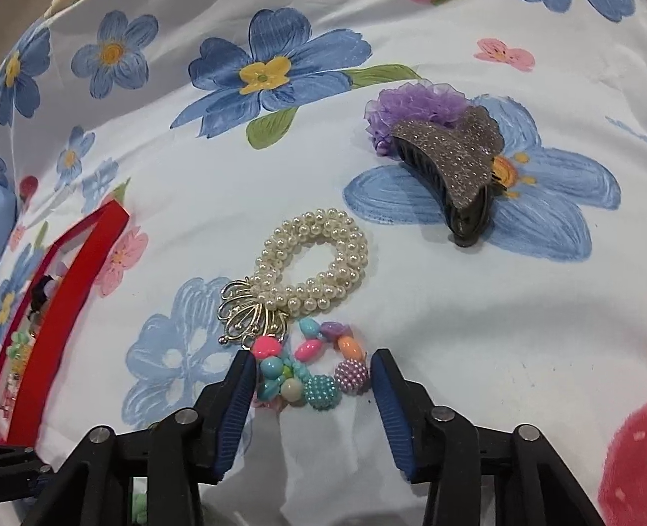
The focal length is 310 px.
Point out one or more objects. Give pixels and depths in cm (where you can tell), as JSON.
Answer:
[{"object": "colourful bead bracelet", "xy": [305, 365]}, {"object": "sheet", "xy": [503, 336], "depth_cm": 10.4}, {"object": "gold charm", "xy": [253, 318], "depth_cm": 14.8}, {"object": "purple fabric flower", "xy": [413, 106], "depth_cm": 18.2}]

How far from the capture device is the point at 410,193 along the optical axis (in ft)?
0.552

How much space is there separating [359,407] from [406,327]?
0.037 meters

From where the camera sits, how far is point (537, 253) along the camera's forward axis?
11.7 centimetres

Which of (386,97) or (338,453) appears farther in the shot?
(386,97)

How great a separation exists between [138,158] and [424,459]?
446mm

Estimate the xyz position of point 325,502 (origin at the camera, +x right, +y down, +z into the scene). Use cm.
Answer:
(0.2, 8.6, 8.6)

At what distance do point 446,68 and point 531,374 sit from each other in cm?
30.6

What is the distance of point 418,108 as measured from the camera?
17.9 centimetres

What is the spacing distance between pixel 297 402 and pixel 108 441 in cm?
7.6

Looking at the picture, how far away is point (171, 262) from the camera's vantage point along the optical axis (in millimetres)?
200

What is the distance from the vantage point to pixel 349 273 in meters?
0.140

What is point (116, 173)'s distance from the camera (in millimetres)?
363

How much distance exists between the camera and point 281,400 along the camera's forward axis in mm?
118

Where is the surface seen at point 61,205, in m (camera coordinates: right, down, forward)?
(-0.487, -0.116, 0.409)

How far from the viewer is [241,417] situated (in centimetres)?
9.0

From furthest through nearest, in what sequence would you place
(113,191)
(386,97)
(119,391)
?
1. (113,191)
2. (386,97)
3. (119,391)

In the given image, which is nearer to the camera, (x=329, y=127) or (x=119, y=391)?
(x=119, y=391)
